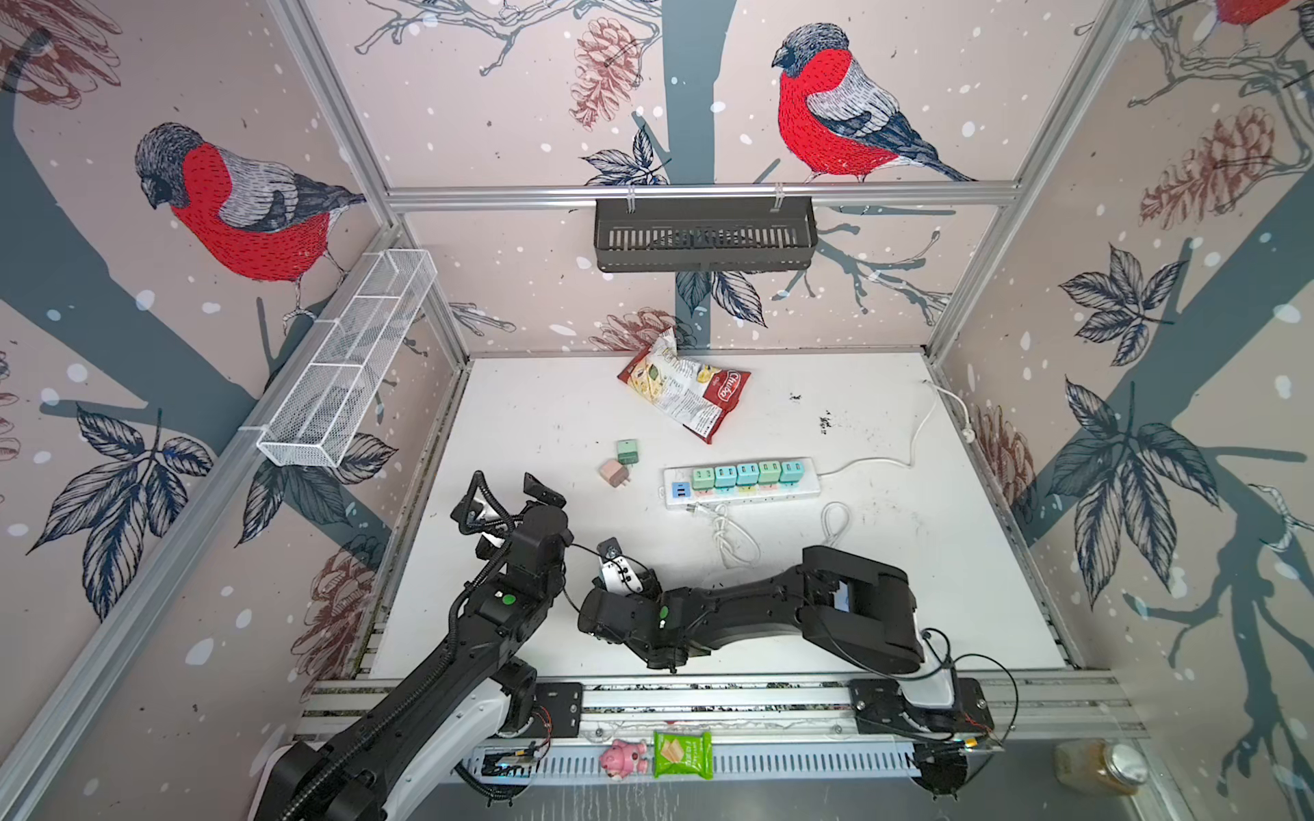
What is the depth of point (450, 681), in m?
0.51
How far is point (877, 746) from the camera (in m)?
0.72
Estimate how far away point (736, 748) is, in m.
0.73
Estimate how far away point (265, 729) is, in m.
0.69
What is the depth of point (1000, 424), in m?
1.03
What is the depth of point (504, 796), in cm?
68.4
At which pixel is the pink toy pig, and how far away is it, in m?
(621, 760), 0.688 m
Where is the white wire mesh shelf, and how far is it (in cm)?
(316, 414), 72.5 cm
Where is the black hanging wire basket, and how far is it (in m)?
(711, 234), 1.076 m
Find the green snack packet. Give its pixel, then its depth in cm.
(674, 752), 70.0 cm
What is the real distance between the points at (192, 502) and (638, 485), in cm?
64.3
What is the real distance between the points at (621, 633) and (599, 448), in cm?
47.8
